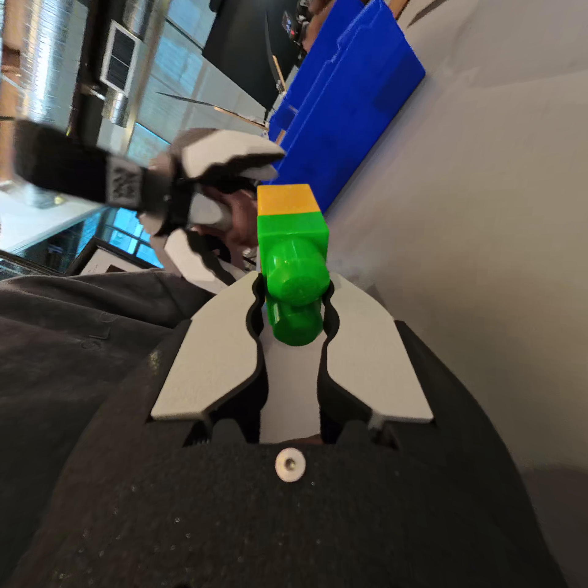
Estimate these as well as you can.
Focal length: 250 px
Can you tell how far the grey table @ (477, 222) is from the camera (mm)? 166 millimetres
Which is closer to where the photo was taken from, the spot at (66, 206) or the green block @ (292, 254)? The green block @ (292, 254)
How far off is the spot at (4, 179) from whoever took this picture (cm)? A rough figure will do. 292 centimetres
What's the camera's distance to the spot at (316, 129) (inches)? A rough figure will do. 13 inches
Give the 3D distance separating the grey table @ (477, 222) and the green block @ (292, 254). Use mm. 143 millimetres
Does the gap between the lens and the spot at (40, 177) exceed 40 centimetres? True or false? False
